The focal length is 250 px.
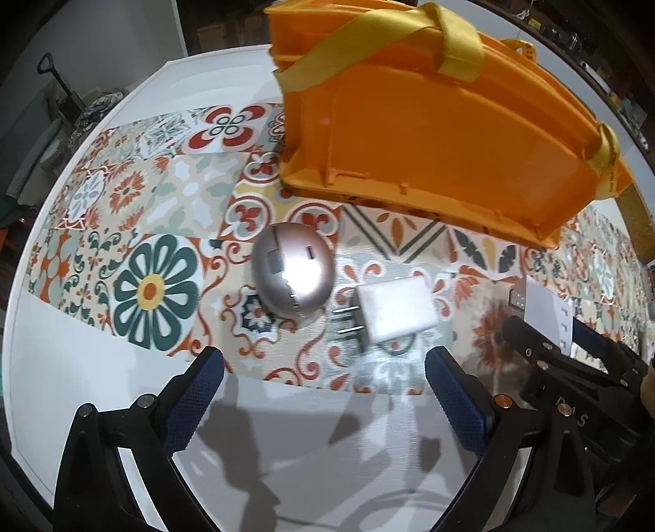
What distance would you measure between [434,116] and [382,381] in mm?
167

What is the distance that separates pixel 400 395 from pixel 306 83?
19.7 cm

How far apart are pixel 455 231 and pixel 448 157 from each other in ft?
0.237

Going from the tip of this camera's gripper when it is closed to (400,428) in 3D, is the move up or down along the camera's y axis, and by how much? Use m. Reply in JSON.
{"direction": "down", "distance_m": 0.065}

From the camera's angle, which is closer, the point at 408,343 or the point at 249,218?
the point at 408,343

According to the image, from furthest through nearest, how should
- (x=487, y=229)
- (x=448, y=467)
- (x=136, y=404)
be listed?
(x=487, y=229) > (x=448, y=467) > (x=136, y=404)

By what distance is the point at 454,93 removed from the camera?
91 millimetres

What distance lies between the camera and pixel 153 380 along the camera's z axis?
0.141 m

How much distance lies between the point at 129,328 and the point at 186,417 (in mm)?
132

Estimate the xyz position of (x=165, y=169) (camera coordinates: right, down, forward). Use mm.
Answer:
(-168, -115, 209)

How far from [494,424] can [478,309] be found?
136 mm

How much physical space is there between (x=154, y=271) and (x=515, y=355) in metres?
0.305

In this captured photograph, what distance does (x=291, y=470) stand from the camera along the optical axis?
12.8cm

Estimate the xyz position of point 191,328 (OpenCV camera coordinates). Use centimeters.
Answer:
(-9.3, 3.5, 15.7)

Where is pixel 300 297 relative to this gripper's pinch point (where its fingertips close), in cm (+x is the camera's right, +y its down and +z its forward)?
(-1.3, -2.4, 1.2)

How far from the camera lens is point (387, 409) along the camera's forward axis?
0.476ft

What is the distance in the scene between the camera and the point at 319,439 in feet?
0.448

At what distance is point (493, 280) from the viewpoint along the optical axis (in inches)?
7.14

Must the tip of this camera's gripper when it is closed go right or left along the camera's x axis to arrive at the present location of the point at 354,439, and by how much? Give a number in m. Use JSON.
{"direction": "right", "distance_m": 0.020}

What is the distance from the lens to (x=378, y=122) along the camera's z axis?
0.130 metres

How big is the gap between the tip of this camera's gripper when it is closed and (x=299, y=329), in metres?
0.035

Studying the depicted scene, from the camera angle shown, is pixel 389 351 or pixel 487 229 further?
pixel 487 229

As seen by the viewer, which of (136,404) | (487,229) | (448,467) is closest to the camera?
(136,404)

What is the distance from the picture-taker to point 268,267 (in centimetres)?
14.5

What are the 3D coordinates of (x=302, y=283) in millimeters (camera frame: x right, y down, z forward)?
(-13, 3, 144)

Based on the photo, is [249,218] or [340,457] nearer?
[340,457]

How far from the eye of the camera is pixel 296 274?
144mm
